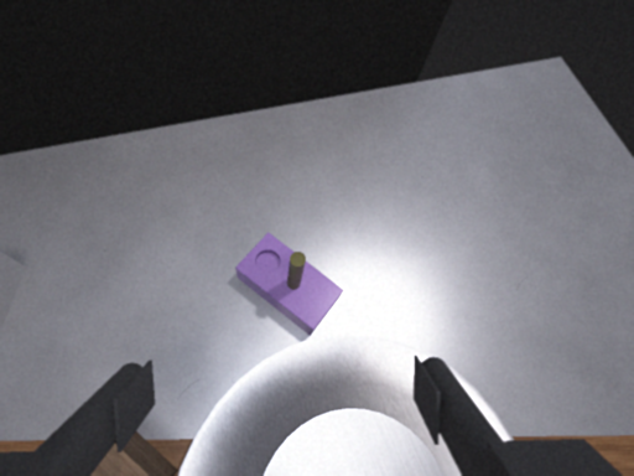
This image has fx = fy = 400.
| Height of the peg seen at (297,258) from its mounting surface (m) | 0.045 |
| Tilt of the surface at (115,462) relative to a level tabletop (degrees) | 0 |
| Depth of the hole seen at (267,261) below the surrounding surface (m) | 0.005 |
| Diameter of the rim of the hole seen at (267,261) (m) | 0.017 |
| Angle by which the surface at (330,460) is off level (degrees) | 0 |
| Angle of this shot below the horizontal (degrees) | 65 |
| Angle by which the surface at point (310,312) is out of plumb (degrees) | 90 |
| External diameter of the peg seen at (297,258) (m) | 0.009 |
